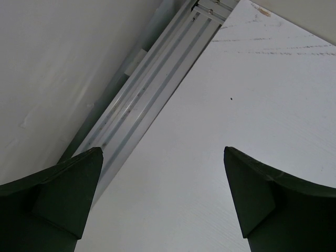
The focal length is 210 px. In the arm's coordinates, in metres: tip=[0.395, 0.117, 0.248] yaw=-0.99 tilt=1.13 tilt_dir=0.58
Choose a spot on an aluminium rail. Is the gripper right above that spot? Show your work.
Aluminium rail: pixel (142, 100)
Spot straight below the gripper: (168, 168)
Error right in the image ≈ -0.051 m
Error up in the image ≈ 0.137 m
Image right, in the arm's axes = (cos(yaw), sin(yaw)) = (cos(-0.99), sin(-0.99)) = (0.549, -0.836)
Image up, in the arm's axes = (-sin(yaw), cos(yaw)) = (0.836, 0.549)
Move = error right * image right + error up * image up = -0.051 * (0.549, -0.836) + 0.137 * (0.836, 0.549) = (0.087, 0.118) m
New position = tip + move = (0.395, 0.117) + (0.087, 0.118) = (0.482, 0.235) m
Distance to move = sqrt(0.087^2 + 0.118^2) = 0.147 m
Lined up (within 0.02 m)? 0.147 >= 0.02, so no
